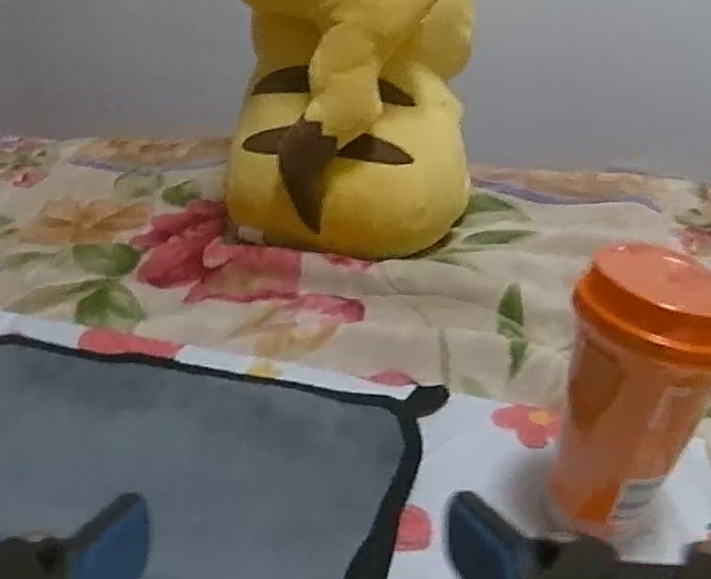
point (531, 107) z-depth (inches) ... 60
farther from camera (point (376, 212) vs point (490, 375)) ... point (376, 212)
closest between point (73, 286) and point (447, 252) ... point (73, 286)
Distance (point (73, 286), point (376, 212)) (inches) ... 11
